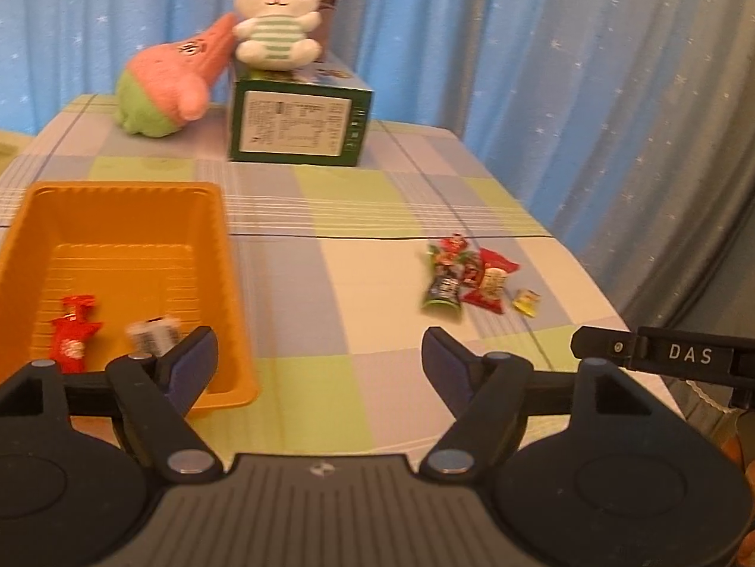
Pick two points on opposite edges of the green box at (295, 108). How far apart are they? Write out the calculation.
True size ≈ 20.9 cm
Edge pixels: (230, 105), (369, 112)
Size in pixels = √((369 − 230)² + (112 − 105)²) = 139 px
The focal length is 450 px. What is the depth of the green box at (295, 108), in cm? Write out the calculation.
Distance = focal length × true size ÷ size in pixels = 450 × 20.9 ÷ 139 = 67.7 cm
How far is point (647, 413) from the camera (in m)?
0.062
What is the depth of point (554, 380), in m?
0.086
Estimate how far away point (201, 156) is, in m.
0.648
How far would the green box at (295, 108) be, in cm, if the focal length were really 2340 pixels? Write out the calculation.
Distance = focal length × true size ÷ size in pixels = 2340 × 20.9 ÷ 139 = 351.8 cm
